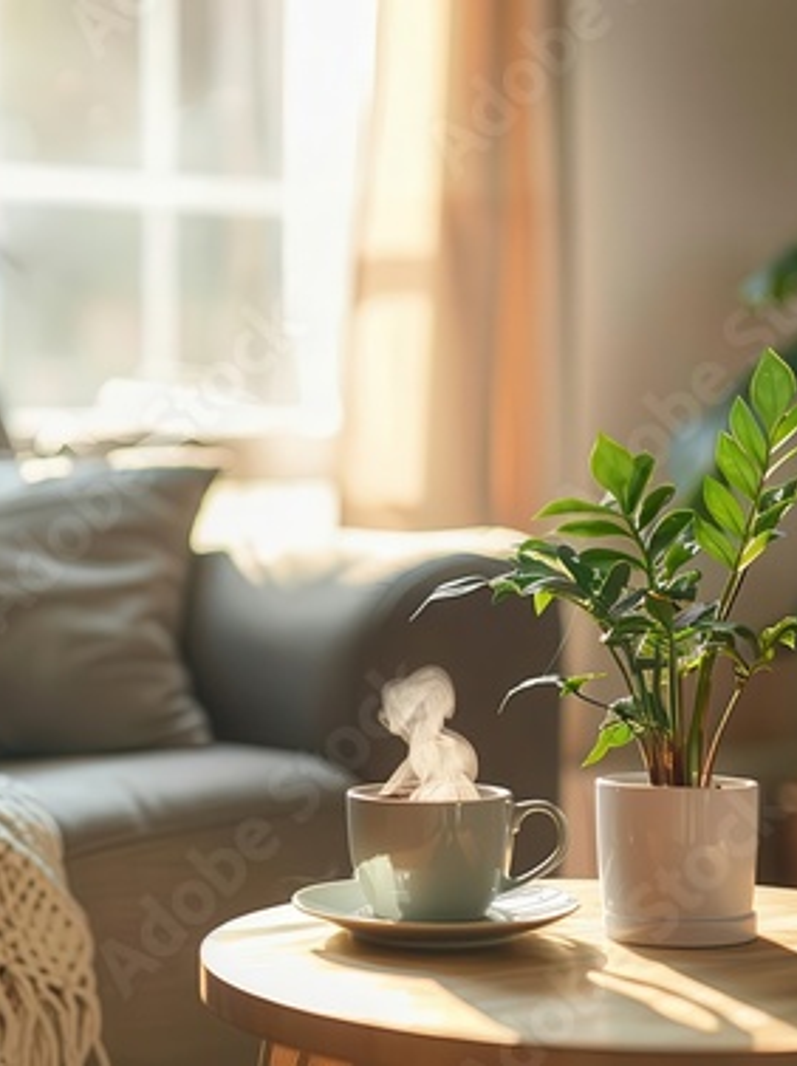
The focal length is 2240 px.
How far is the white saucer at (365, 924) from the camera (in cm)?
146.0
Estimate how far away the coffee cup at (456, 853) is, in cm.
146.2
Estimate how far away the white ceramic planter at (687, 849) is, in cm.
145.7
